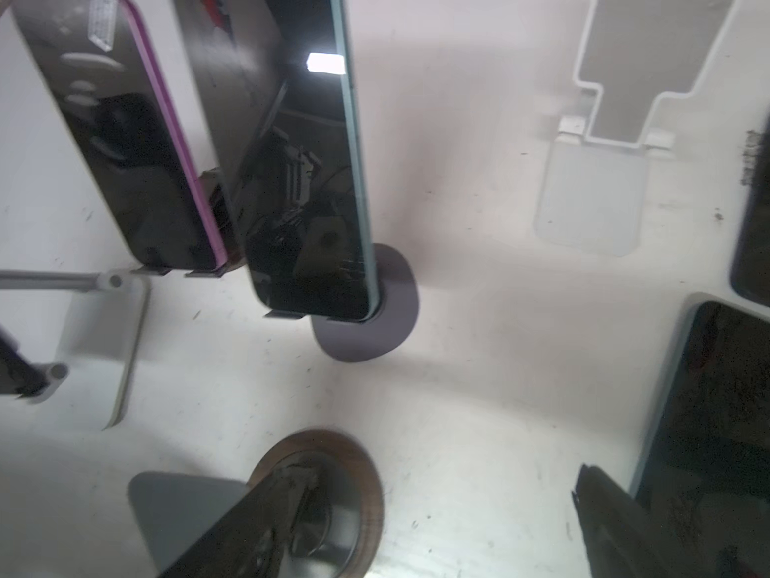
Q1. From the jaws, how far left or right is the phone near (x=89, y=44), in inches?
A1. left 7.3 inches

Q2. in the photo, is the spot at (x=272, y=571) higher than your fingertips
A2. no

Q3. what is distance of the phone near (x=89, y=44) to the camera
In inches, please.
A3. 6.9 inches

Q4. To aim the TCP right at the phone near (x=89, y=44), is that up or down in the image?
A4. up

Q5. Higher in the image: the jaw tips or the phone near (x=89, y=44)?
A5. the phone near (x=89, y=44)

